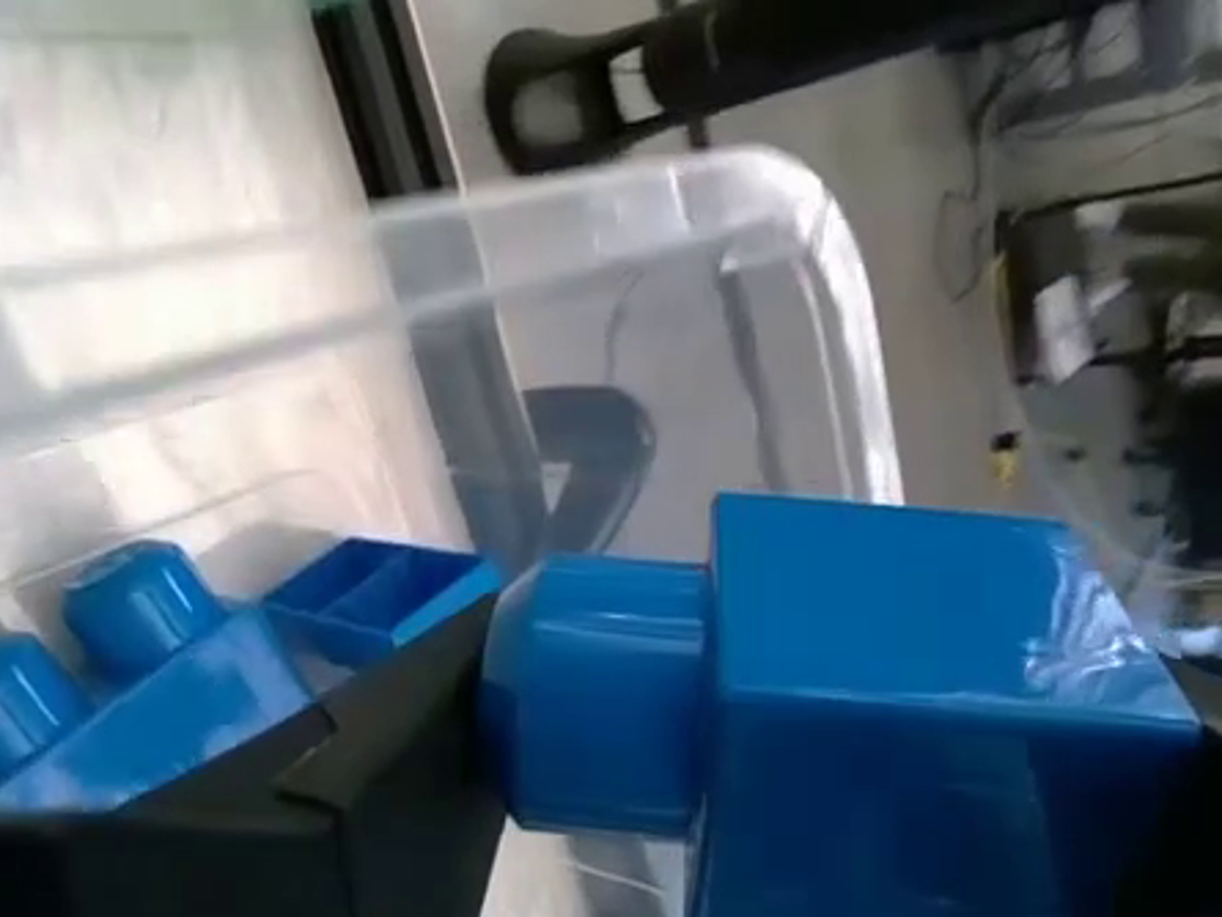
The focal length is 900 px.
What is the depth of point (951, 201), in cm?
248.9
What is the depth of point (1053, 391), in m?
3.094
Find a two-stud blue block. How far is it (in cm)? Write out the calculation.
Position in the image: (869, 704)
Opposite edges: (483, 694), (1190, 750)
Size in pixels = √((1190 − 483)² + (750 − 694)²) = 709 px
True size ≈ 5.9 cm
Depth = focal length × true size / size in pixels = 900 × 5.9 / 709 = 7.5 cm
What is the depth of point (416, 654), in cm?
8.6
